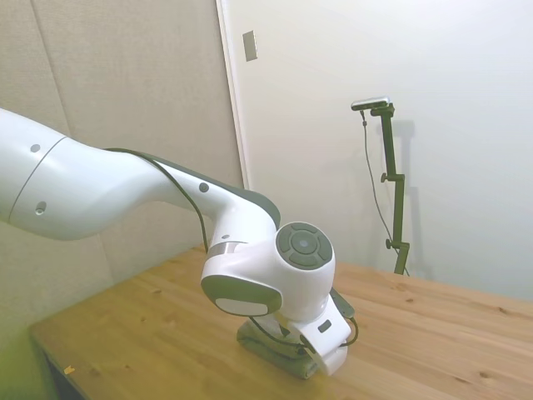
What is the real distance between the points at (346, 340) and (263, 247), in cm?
21.5
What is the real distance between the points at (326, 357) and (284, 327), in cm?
17.0
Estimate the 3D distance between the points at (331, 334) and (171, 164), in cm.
32.9
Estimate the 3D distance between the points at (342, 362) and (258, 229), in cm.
25.4
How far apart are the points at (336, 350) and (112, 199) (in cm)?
37.5
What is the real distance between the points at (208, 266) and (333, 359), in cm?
23.5
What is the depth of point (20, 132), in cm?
31.8
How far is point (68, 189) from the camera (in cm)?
32.3
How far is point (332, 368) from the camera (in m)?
0.492
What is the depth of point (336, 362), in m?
0.489
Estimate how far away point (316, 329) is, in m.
0.469
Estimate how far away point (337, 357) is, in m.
0.485
